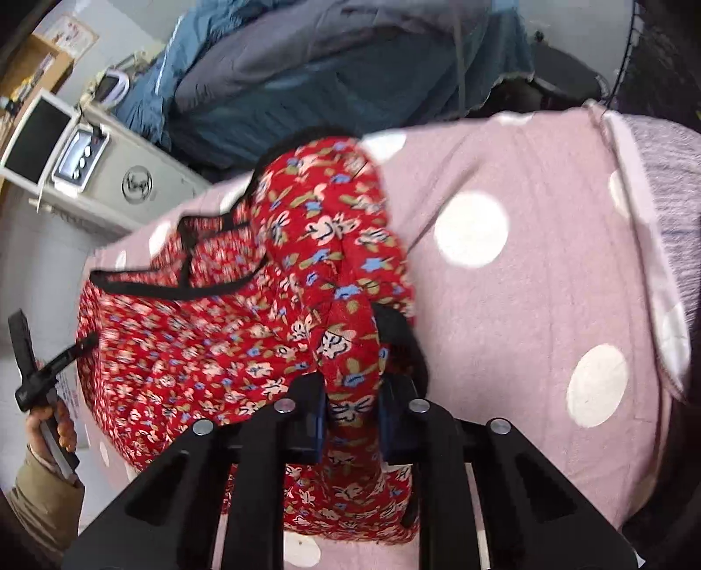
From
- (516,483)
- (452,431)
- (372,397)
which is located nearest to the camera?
(516,483)

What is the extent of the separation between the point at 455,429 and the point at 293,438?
0.162 feet

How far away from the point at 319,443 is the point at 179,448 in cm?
4.4

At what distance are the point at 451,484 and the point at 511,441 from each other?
0.027 m

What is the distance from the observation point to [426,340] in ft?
0.681

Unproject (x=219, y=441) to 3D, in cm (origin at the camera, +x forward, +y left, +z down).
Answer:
(6.7, 4.1, 4.9)

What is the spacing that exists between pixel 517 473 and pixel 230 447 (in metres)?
0.085

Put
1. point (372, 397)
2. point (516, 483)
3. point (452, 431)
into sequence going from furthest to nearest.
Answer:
point (372, 397) > point (452, 431) > point (516, 483)

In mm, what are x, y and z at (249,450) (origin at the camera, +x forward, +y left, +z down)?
(61, 28, 45)

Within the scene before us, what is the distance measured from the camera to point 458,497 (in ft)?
0.147

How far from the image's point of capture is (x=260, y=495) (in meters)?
0.047

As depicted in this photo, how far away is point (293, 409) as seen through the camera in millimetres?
81

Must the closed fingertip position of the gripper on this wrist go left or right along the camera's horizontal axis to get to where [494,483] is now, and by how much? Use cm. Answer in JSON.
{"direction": "right", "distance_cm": 4.0}

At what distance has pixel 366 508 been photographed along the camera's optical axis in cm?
10.8

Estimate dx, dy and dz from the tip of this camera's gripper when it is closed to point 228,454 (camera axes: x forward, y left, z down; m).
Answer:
(-0.062, 0.039, 0.017)

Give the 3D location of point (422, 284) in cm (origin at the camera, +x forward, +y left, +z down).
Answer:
(22.3, -6.2, -0.2)

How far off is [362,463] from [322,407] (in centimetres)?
4.0

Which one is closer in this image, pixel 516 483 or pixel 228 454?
pixel 516 483

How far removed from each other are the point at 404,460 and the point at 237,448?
52mm

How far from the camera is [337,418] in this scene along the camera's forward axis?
95mm

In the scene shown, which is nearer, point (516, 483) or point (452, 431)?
point (516, 483)

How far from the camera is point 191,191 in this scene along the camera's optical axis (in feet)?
2.395

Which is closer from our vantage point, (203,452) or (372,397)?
(203,452)

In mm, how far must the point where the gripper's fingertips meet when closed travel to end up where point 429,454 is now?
72

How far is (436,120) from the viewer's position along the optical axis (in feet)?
1.907

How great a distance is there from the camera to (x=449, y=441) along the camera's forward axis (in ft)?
0.209
